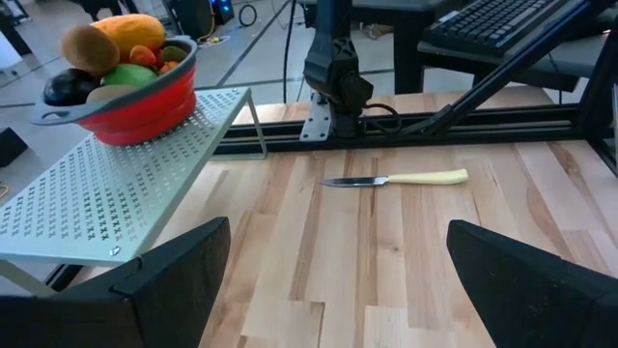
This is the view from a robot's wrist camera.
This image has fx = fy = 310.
- If a pointer landed on the pale handle when it was meant for the yellow fruit at pixel (131,29), which direction would correct it, left or right?
- left
- Would turning the camera right swing it toward or away from the pale handle?
- toward
- If a gradient fades the image to black at its bottom edge, which of the yellow fruit at pixel (131,29) or the pale handle would be dimmed more?
- the pale handle
- To place a caption next to the yellow fruit at pixel (131,29) outside the gap between the yellow fruit at pixel (131,29) and the gripper, should it sit to the left or right of the yellow fruit at pixel (131,29)?
- left
